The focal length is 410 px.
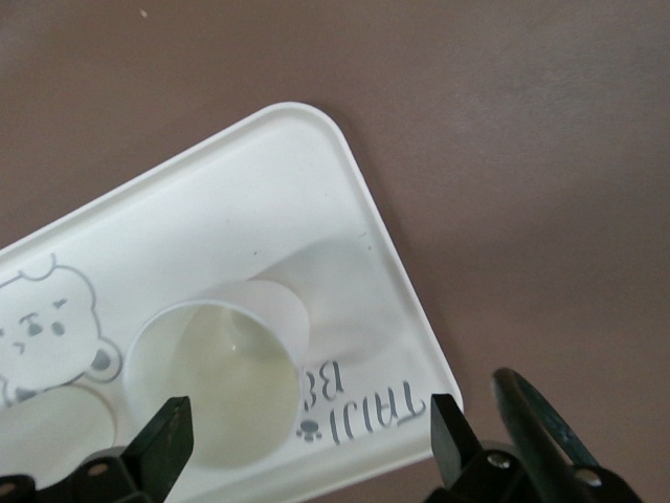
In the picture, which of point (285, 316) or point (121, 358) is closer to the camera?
point (285, 316)

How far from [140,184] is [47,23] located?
10.6 cm

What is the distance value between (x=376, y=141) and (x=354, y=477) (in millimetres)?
205

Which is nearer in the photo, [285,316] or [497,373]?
[497,373]

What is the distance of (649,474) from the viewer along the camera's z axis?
239 millimetres

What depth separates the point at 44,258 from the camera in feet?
0.825

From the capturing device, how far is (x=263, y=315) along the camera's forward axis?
0.188 m

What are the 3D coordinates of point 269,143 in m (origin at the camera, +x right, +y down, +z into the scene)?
(-0.038, -0.062, 0.227)

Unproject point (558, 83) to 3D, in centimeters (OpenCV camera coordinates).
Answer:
(11.6, -8.9, 21.1)

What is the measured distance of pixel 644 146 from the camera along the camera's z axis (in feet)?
0.695

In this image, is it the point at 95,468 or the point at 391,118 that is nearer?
the point at 95,468

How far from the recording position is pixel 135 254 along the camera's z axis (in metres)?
0.245

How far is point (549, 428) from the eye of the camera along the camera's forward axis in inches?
4.45

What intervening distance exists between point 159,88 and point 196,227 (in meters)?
0.082

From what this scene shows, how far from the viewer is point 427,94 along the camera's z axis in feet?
0.715

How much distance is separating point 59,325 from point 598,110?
0.342 meters

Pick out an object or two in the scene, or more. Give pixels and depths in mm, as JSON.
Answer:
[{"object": "tray", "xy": [262, 189], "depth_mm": 232}]

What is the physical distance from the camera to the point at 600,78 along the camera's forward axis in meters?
0.209
